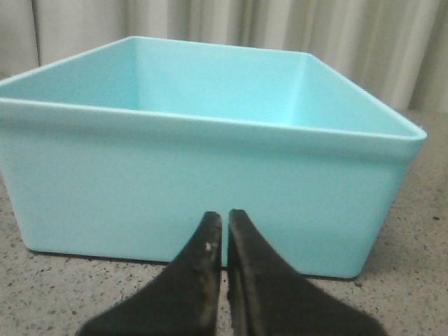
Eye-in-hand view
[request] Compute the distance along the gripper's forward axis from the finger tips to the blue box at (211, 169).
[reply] 7.7 cm
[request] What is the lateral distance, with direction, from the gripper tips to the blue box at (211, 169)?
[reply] 0.6 cm to the left
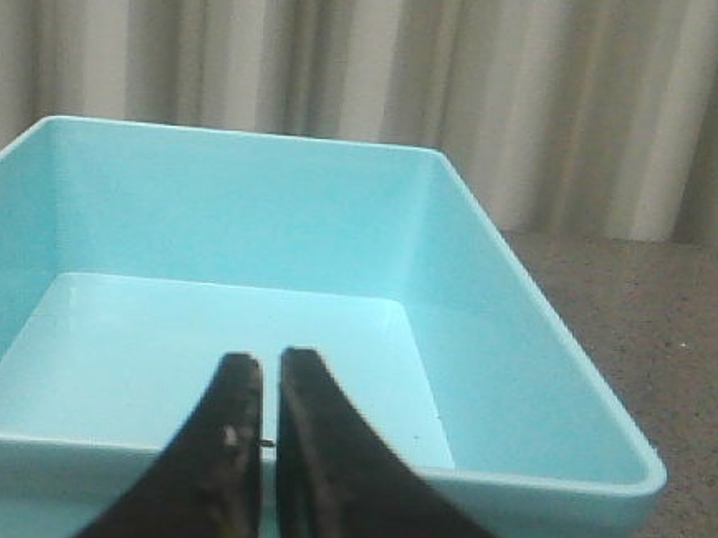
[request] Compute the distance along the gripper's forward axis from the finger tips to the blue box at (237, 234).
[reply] 37.1 cm
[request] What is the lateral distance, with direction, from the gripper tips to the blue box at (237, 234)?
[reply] 1.4 cm to the left
